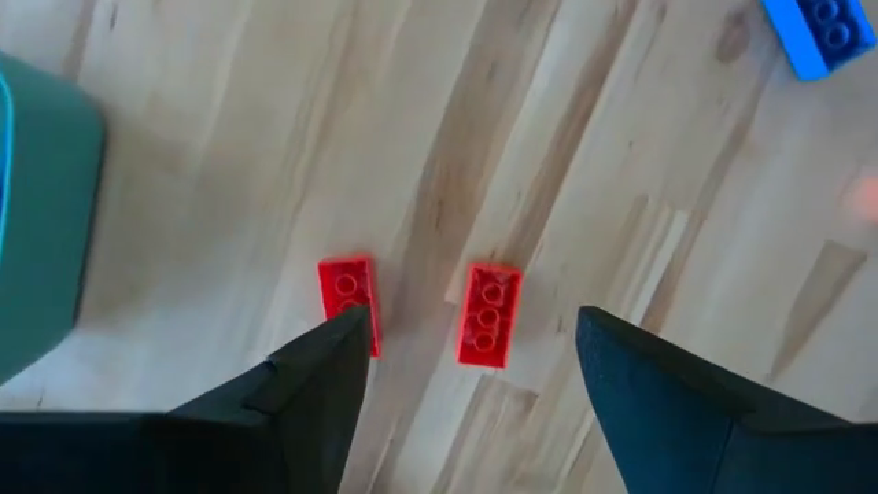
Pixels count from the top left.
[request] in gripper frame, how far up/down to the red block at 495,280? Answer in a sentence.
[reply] In the tool frame, the vertical correction needed to align with the red block at 495,280 is 6 cm down.
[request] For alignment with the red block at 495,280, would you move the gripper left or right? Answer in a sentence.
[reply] The red block at 495,280 is positioned to the gripper's right.
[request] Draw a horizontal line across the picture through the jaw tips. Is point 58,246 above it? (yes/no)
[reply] Yes.
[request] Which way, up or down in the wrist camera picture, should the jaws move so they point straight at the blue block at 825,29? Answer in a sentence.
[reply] Per the wrist feed, pointing the jaws at the blue block at 825,29 needs a move up.
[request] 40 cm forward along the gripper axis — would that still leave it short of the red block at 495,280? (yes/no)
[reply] No.
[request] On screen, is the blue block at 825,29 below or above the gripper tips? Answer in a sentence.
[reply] The blue block at 825,29 appears above the gripper tips in the picture.
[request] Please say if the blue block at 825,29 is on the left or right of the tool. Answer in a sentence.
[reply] Relative to the gripper, the blue block at 825,29 is on the right.
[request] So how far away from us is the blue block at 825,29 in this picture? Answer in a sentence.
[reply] From where the picture was taken, the blue block at 825,29 is about 26 cm away.
